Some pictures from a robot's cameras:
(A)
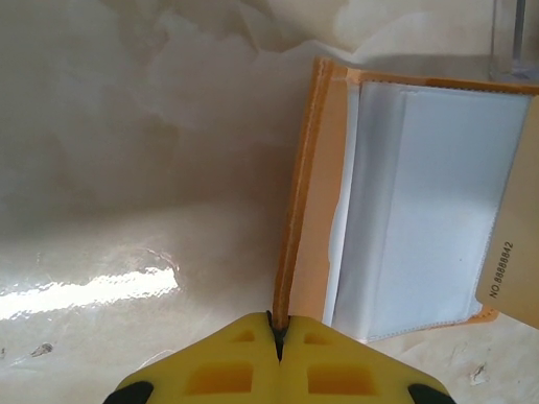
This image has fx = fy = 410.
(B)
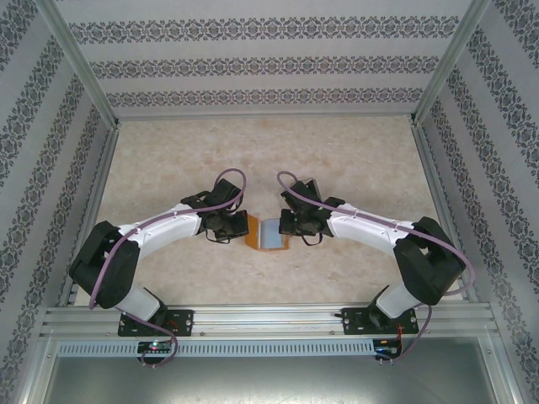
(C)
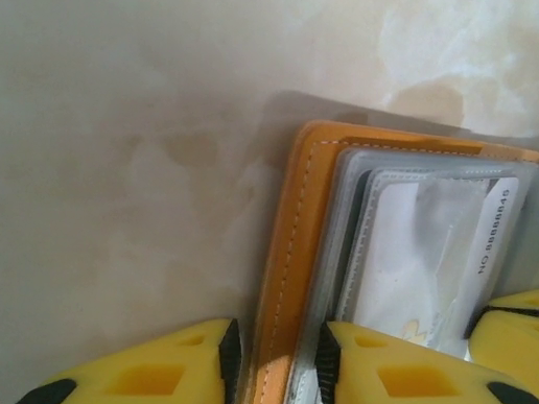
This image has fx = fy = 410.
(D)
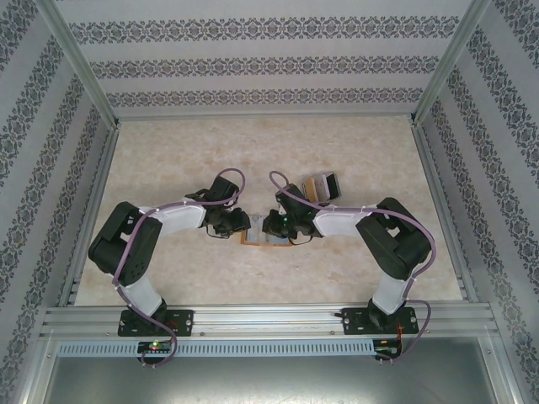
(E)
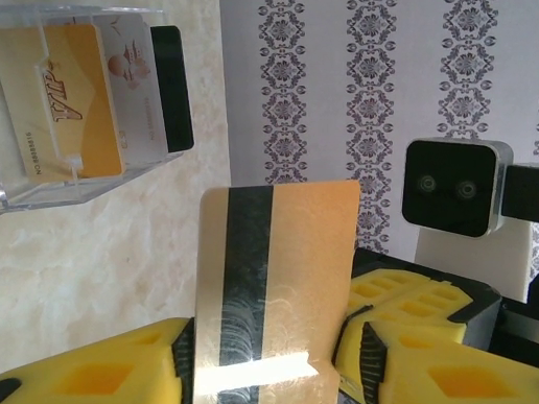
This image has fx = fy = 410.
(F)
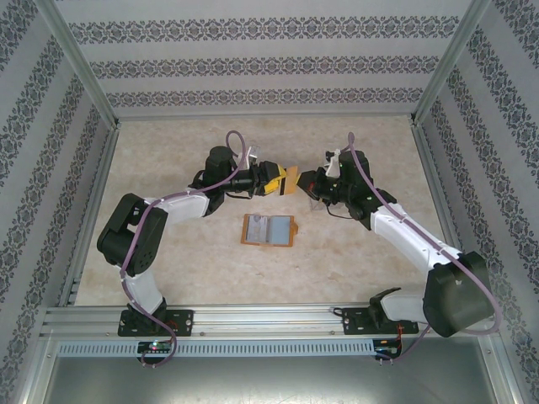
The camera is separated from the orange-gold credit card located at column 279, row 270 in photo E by 0.100 m.
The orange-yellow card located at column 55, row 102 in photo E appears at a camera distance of 0.228 m.
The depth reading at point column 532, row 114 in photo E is 0.560 m.
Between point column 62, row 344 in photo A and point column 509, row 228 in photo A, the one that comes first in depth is point column 62, row 344 in photo A.
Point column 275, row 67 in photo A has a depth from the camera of 0.126 m.
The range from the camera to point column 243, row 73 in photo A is 0.123 m.
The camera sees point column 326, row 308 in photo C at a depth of 0.090 m.
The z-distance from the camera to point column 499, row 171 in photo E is 0.169 m.
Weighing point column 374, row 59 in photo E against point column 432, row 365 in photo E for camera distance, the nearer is point column 432, row 365 in photo E.
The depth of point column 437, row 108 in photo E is 0.588 m.
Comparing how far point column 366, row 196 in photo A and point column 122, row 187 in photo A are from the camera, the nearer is point column 122, row 187 in photo A.
